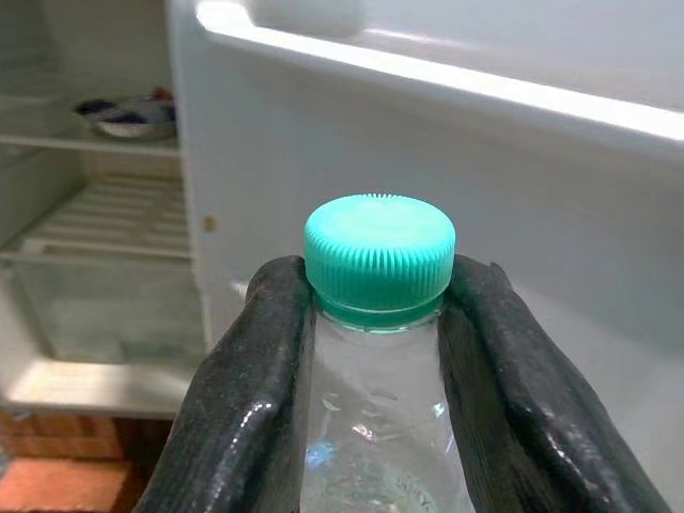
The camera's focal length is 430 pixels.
Input: From the camera, how far is pixel column 351, row 259 (cm)?
Output: 7.4
Input: From the camera, how far is pixel column 93, row 460 (cm)?
Output: 79.5
Input: From the camera, how far is pixel column 436, row 327 (cm)?
Output: 8.7
Input: From the camera, how far is pixel column 463, row 307 (cm)?
Output: 7.6
Input: From the camera, how far is pixel column 110, row 201 (cm)?
Output: 76.0
Input: From the camera, how far is pixel column 262, row 109 (cm)?
Output: 32.5
Input: Could you tell me how far apart pixel column 351, row 259 and pixel column 93, row 460 really are (cm)?
Output: 93.8
Input: What's the camera's distance to pixel column 348, row 244 (cm)?
Output: 7.6
